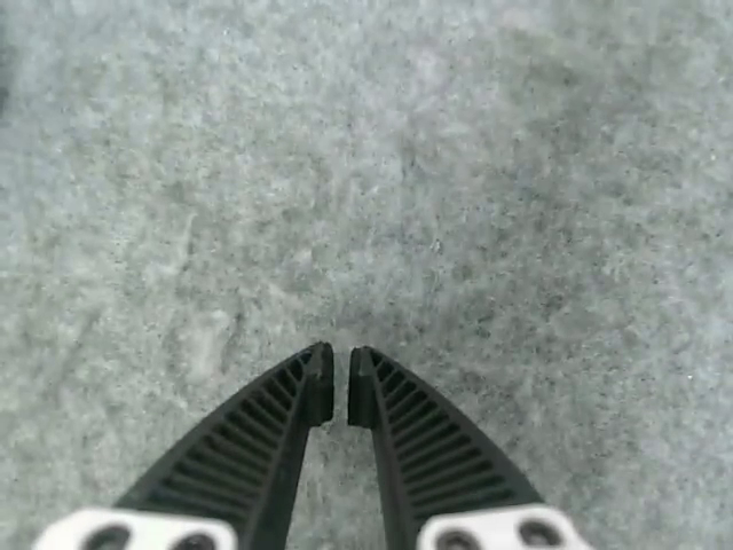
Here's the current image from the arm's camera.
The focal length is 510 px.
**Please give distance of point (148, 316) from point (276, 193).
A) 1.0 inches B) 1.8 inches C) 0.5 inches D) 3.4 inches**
B) 1.8 inches

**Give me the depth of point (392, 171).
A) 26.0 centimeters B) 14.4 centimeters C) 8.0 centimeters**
B) 14.4 centimeters

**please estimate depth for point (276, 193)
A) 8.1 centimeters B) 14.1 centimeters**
B) 14.1 centimeters

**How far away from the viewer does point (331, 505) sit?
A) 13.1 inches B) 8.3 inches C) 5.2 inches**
C) 5.2 inches

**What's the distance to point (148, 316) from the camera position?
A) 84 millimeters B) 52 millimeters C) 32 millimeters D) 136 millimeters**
D) 136 millimeters

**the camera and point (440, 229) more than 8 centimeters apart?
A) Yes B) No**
A) Yes

